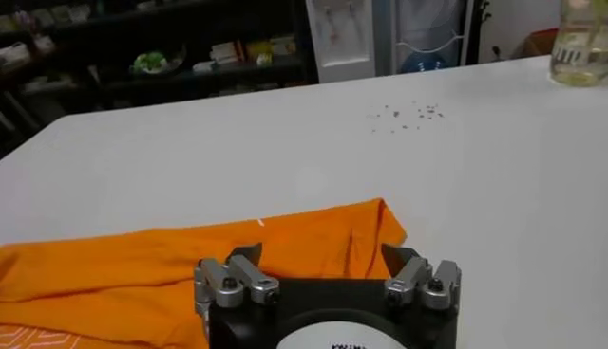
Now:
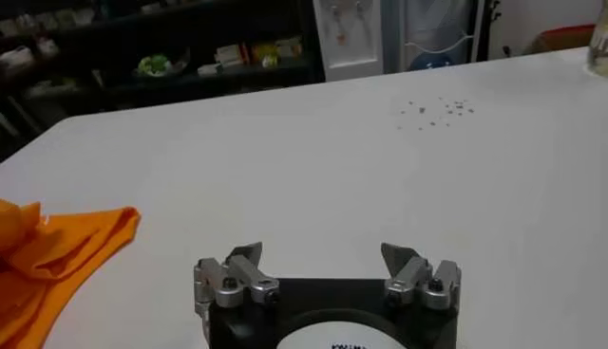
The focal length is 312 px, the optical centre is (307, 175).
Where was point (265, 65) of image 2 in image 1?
[260, 63]
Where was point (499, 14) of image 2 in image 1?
[489, 15]
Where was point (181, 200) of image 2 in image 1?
[171, 197]
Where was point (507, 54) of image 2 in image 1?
[497, 54]
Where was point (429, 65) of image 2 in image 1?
[421, 65]
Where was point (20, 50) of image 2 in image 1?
[16, 46]
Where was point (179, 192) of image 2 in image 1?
[168, 189]
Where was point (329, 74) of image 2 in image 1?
[322, 73]
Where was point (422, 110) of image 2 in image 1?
[396, 114]
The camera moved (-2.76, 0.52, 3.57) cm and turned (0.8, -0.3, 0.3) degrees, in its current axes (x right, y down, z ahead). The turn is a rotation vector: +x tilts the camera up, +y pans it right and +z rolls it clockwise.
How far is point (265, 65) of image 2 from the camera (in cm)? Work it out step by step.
Same point in image 1: (260, 63)
Lens distortion: small
Corrected for the turn = (260, 63) rotated by (-0.8, 0.3, -0.3) degrees = (261, 68)
Parallax in x = 261 − 265 = -4 px, too small to triangulate
Estimated depth ≈ 173.8 cm
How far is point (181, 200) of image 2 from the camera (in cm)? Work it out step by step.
Same point in image 1: (171, 197)
Lens distortion: small
Corrected for the turn = (171, 197) rotated by (-0.8, 0.3, -0.3) degrees = (173, 202)
Parallax in x = 173 − 181 = -8 px, too small to triangulate
Estimated depth ≈ 44.0 cm
